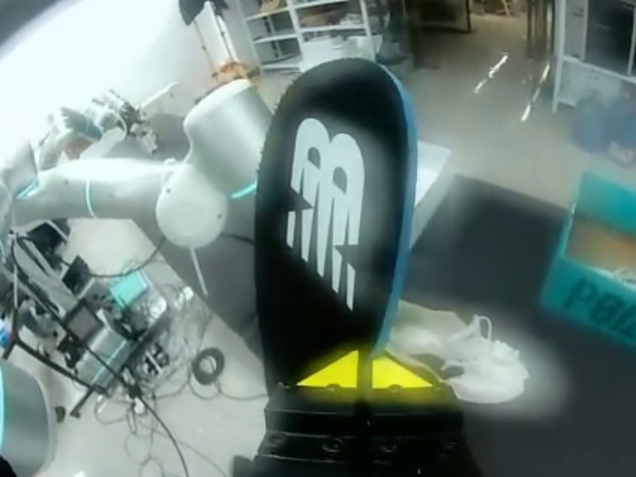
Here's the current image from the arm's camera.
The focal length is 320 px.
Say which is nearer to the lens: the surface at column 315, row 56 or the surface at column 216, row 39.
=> the surface at column 315, row 56
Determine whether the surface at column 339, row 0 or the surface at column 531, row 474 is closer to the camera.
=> the surface at column 531, row 474
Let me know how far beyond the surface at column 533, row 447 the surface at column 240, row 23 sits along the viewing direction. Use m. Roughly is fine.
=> 3.8 metres
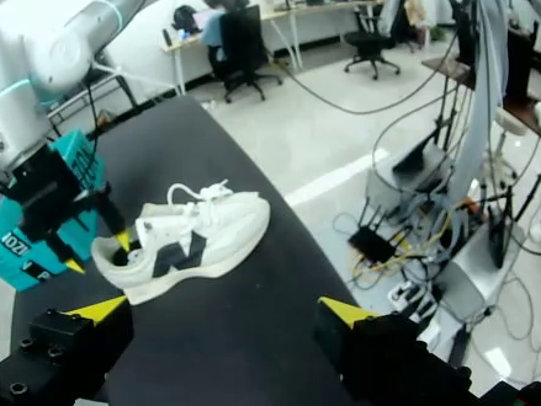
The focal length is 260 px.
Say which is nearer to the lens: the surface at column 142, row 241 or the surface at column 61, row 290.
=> the surface at column 142, row 241
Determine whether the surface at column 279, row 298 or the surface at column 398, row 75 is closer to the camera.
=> the surface at column 279, row 298
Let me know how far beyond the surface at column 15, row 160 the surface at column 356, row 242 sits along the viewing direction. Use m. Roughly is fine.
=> 0.9 metres
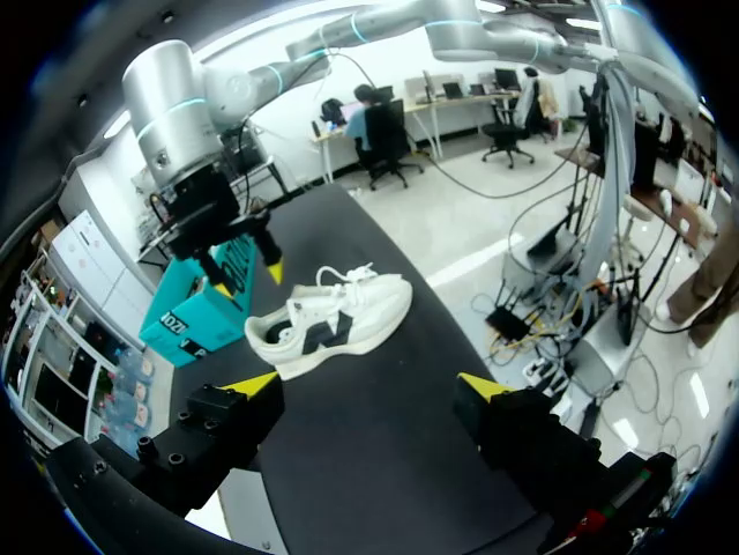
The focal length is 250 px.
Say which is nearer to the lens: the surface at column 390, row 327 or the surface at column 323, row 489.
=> the surface at column 323, row 489
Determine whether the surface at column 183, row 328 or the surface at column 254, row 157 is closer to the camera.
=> the surface at column 183, row 328
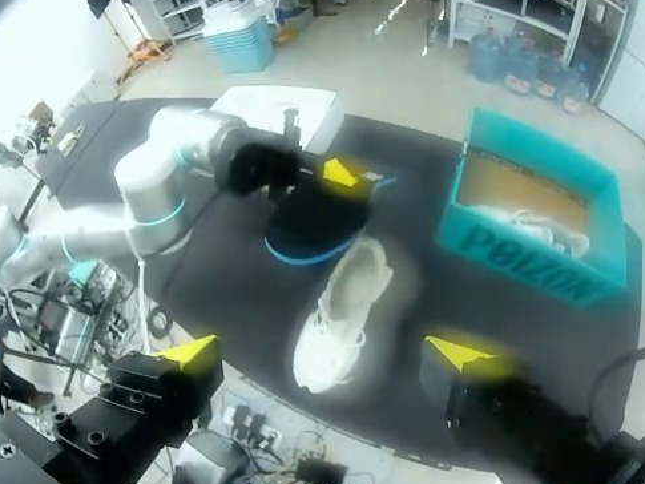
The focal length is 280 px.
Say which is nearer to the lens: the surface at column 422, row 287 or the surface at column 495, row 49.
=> the surface at column 422, row 287
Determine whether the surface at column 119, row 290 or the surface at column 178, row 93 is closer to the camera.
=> the surface at column 119, row 290
